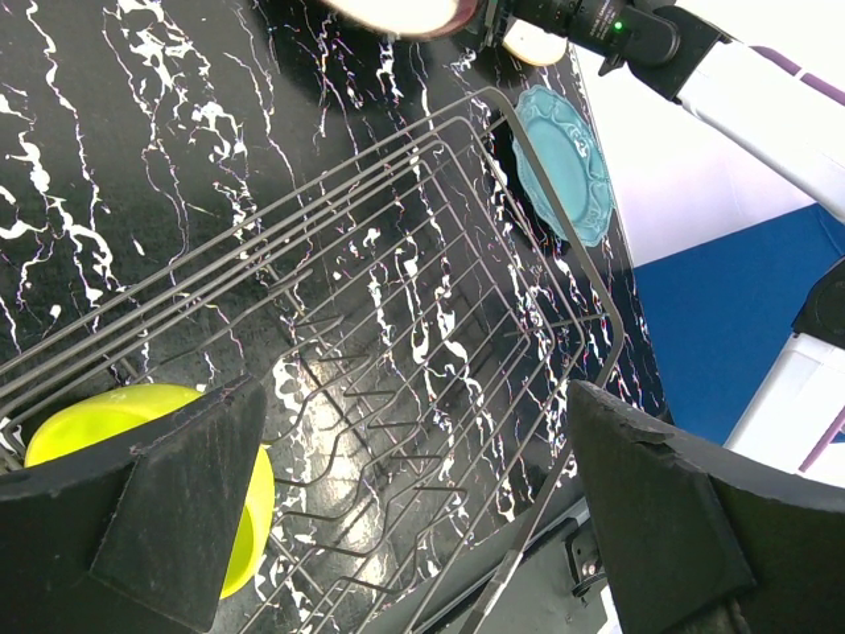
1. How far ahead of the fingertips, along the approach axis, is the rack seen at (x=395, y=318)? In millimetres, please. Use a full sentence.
The forward offset of the rack seen at (x=395, y=318) from the gripper's fingertips along the gripper's pointing direction is 206 mm.
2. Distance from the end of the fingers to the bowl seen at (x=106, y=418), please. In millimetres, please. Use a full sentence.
The separation between the fingertips and the bowl seen at (x=106, y=418) measures 143 mm.
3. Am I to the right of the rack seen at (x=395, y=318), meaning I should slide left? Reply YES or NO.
YES
